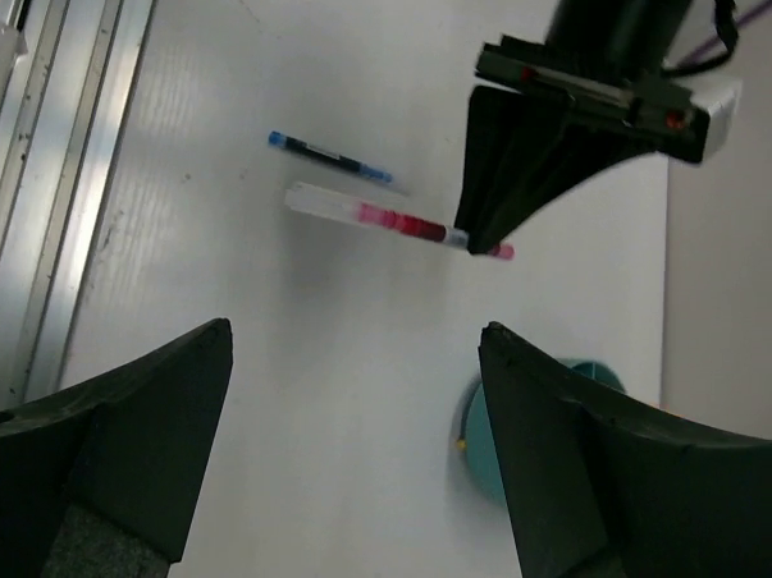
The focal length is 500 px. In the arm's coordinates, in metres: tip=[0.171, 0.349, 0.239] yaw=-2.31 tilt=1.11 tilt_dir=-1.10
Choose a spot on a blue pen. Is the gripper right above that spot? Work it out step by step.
Blue pen: at (278, 140)
Going straight down, the gripper lands at: (169, 330)
Gap right in the picture ≈ 0.070 m
Gap up in the picture ≈ 0.145 m
Picture right, in the arm's axes = (cos(yaw), sin(yaw)) = (cos(-2.31), sin(-2.31)) = (-0.674, -0.739)
Picture up, in the arm's axes = (-sin(yaw), cos(yaw)) = (0.739, -0.674)
Move = gap right × picture right + gap up × picture up = 0.070 × (-0.674, -0.739) + 0.145 × (0.739, -0.674) = (0.060, -0.149) m
Target = tip + move = (0.171, 0.349) + (0.060, -0.149) = (0.231, 0.200) m
Distance to move = √(0.060² + (-0.149)²) = 0.161 m
Lined up (within 0.02 m)? 0.161 ≥ 0.02, so no
